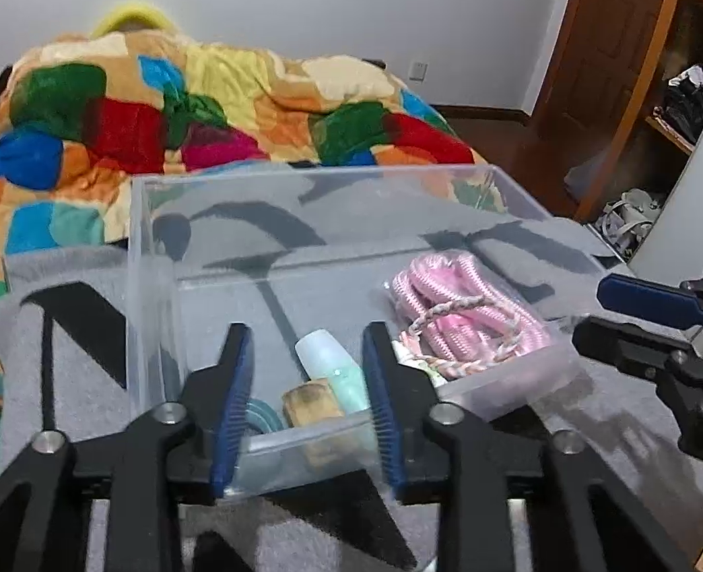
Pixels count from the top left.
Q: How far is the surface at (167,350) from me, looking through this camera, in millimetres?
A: The depth is 209mm.
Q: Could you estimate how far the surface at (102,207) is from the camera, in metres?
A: That's 0.466m.
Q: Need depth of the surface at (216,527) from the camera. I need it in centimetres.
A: I'd say 15.5cm.
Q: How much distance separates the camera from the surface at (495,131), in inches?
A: Its depth is about 83.9in.
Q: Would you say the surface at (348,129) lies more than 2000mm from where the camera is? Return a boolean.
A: False
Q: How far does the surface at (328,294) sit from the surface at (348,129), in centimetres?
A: Roughly 51.0cm.
